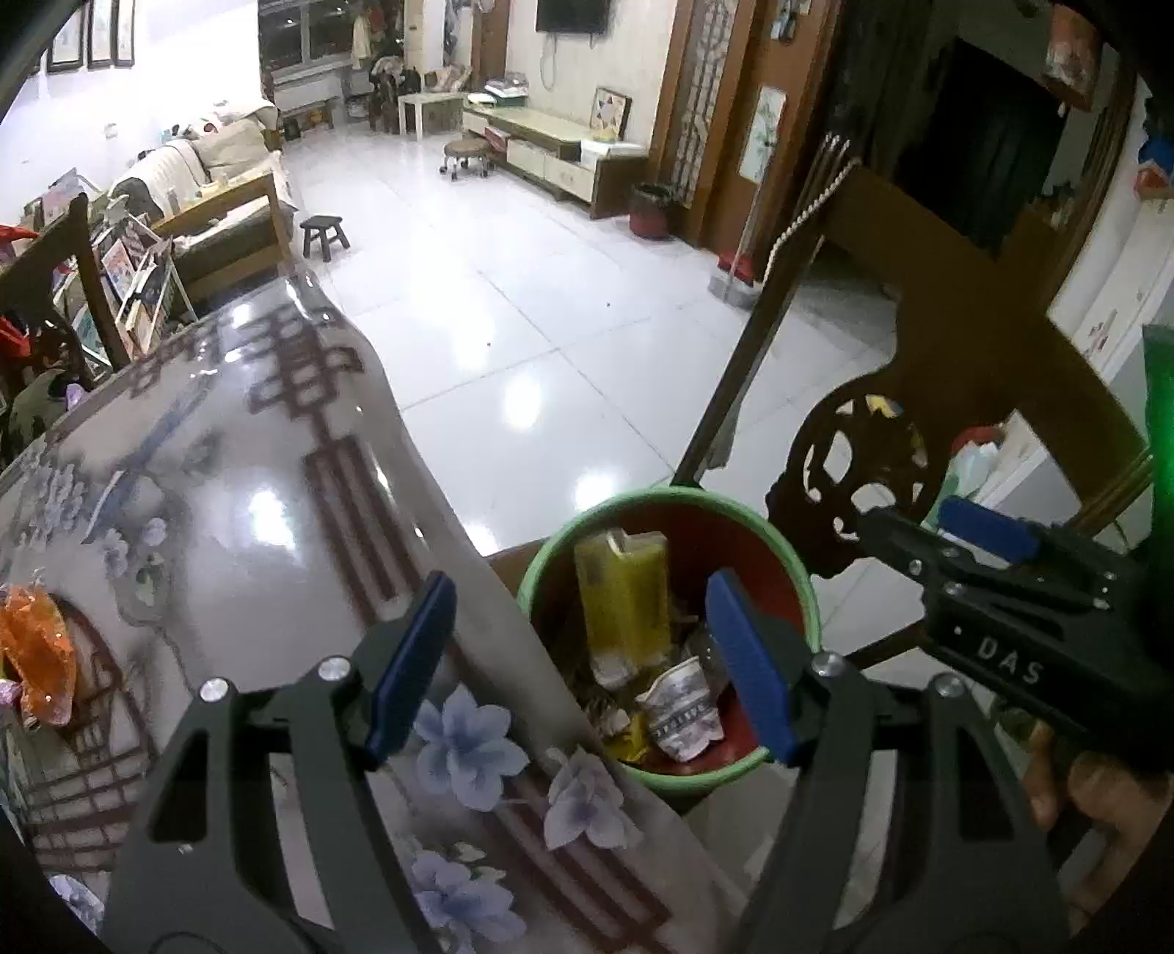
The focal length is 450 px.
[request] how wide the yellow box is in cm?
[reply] 7 centimetres
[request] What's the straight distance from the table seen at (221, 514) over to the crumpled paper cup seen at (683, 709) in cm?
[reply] 39 centimetres
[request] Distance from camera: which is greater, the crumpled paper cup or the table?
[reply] the crumpled paper cup
